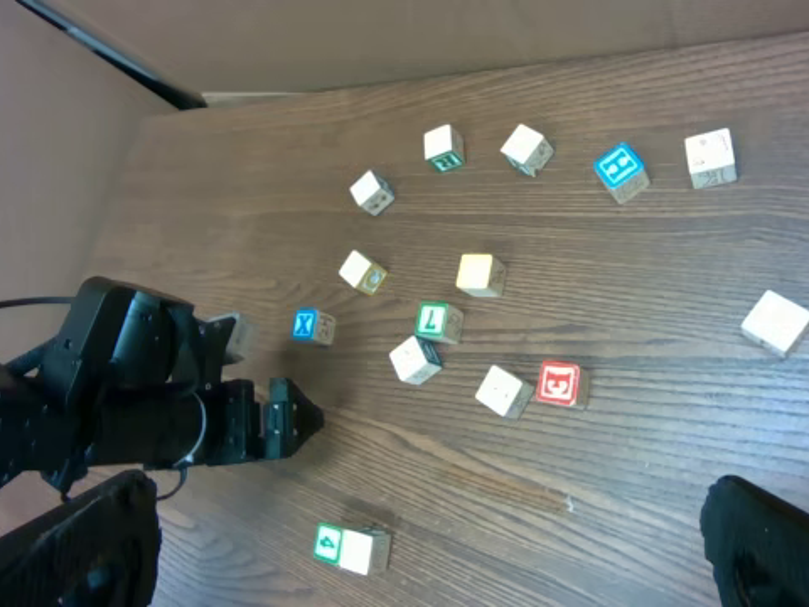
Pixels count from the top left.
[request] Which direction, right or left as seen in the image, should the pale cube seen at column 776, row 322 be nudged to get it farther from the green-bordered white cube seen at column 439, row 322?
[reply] right
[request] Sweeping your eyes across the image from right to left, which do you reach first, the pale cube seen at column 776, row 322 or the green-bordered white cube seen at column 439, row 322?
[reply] the pale cube
